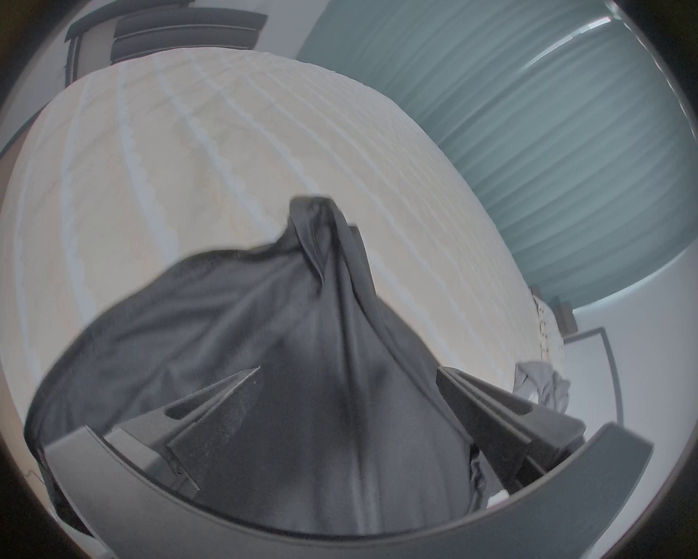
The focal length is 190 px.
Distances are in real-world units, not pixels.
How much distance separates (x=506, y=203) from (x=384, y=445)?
149.7 cm

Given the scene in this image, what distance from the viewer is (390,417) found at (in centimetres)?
13.8

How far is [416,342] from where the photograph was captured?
0.186 meters

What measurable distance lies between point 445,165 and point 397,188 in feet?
2.091

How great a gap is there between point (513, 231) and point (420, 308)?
4.606 ft

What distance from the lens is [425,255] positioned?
267 mm

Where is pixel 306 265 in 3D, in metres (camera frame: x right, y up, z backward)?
(-0.035, 0.011, -0.157)

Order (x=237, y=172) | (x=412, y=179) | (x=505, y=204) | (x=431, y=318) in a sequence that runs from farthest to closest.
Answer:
(x=505, y=204) → (x=412, y=179) → (x=431, y=318) → (x=237, y=172)

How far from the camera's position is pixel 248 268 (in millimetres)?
130

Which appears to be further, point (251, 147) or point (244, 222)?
point (251, 147)

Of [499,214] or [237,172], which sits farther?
[499,214]

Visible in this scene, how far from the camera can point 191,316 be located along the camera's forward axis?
0.321 ft

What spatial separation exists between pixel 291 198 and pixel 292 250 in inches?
2.33

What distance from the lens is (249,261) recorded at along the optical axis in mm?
133

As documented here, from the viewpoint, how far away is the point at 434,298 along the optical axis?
0.780 ft

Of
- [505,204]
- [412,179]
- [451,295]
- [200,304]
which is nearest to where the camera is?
[200,304]

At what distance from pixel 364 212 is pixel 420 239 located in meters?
0.107

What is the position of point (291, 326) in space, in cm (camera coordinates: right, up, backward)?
(-4.1, -3.5, -13.2)

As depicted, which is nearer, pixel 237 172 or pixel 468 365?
pixel 237 172

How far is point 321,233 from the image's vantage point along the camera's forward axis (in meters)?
0.172

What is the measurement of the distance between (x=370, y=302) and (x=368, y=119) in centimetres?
49.9

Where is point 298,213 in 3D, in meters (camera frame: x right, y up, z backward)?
(-0.045, 0.059, -0.163)

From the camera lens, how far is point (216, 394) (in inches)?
2.29
